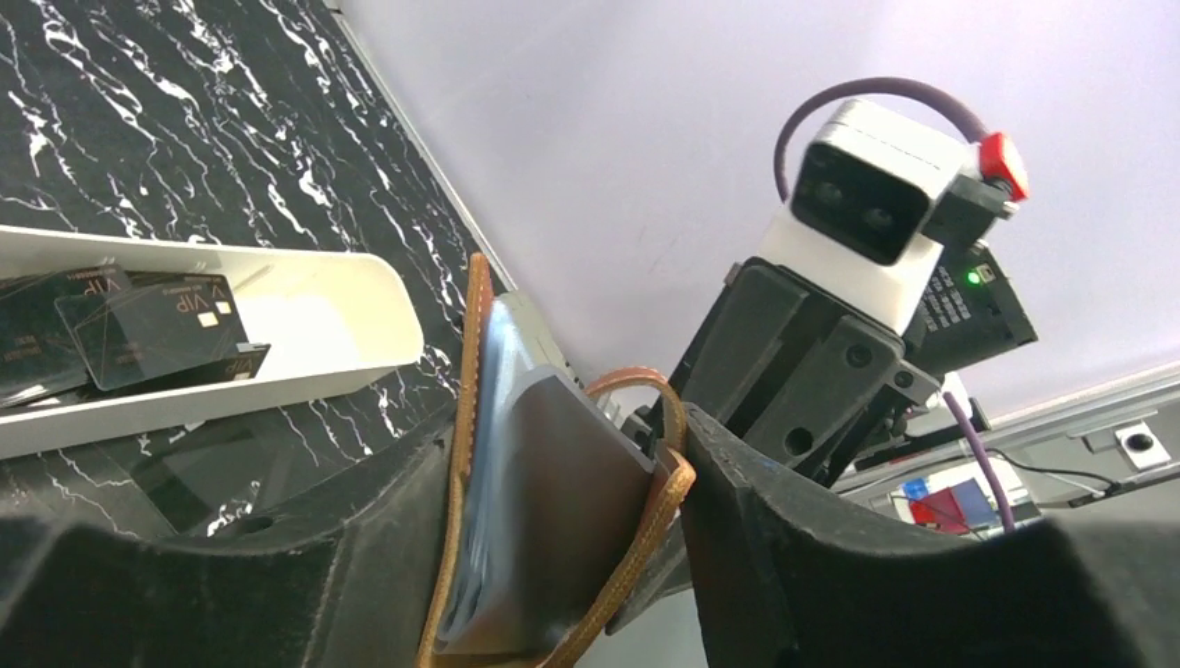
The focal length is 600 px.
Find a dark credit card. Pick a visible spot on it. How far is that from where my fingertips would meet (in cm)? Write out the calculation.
Where the fingertips would meet: pixel (569, 411), depth ≈ 14.9 cm
Dark credit card: pixel (153, 330), depth ≈ 34.4 cm
Forward = object depth - fingertip depth = 34.4 - 14.9 = 19.5 cm
Right of the fingertips ≈ -24.4 cm
Down from the fingertips ≈ -2.3 cm
Distance = sqrt(forward^2 + right^2 + down^2) = sqrt(19.5^2 + (-24.4)^2 + (-2.3)^2) = 31.3 cm
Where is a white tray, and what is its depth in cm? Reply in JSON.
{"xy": [326, 306], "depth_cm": 54.9}
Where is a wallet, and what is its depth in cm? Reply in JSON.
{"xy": [562, 501], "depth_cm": 12.7}
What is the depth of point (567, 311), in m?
0.965
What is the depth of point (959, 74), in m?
0.712
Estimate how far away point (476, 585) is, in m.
0.122
